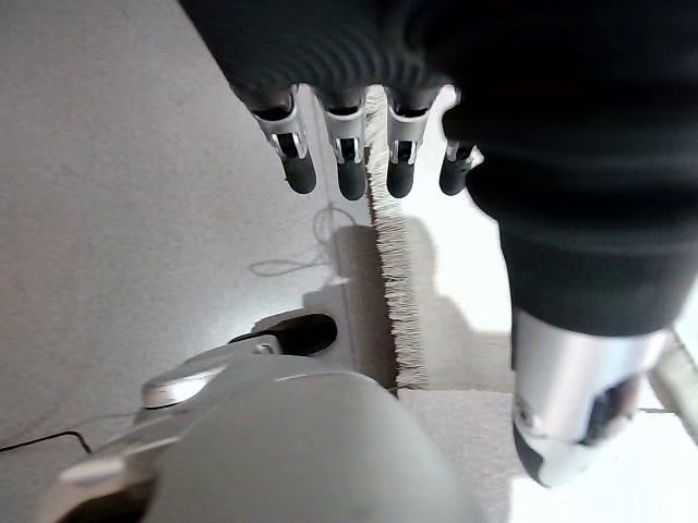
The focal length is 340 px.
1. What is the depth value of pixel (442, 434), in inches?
approx. 15.4 inches
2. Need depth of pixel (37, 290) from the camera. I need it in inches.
approx. 22.0 inches
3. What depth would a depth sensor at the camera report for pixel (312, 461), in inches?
approx. 5.3 inches
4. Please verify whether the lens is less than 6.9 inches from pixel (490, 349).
no
